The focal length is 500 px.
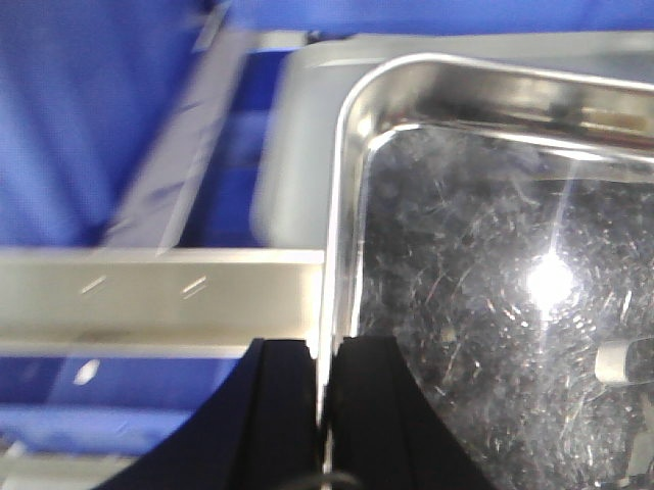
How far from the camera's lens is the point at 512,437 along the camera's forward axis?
0.510 ft

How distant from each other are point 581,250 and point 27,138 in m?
0.242

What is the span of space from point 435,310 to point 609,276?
0.064 metres

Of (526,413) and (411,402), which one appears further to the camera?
(526,413)

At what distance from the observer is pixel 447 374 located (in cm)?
16.2

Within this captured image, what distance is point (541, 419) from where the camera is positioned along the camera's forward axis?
0.158 metres

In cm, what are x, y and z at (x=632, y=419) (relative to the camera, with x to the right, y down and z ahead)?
(9.9, 6.2, 15.8)

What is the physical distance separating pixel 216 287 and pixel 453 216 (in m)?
0.150

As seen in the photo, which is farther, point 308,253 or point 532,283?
point 308,253

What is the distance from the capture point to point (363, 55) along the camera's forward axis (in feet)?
1.357

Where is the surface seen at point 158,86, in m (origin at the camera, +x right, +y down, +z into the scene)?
(-0.113, -0.100, 0.369)

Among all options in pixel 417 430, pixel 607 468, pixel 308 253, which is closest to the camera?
pixel 417 430

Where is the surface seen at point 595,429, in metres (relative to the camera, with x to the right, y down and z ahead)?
(0.086, 0.064, 0.156)

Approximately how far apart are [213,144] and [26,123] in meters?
0.131

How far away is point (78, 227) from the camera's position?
293mm

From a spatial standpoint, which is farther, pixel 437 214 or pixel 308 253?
pixel 308 253

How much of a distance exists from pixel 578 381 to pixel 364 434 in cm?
11.8

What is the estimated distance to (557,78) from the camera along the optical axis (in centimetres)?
17.4

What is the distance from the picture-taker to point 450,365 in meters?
0.162

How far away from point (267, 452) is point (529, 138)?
161 millimetres

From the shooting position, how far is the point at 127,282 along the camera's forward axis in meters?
0.278

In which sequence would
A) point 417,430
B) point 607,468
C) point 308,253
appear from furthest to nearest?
point 308,253, point 607,468, point 417,430

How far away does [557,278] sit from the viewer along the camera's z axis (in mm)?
174
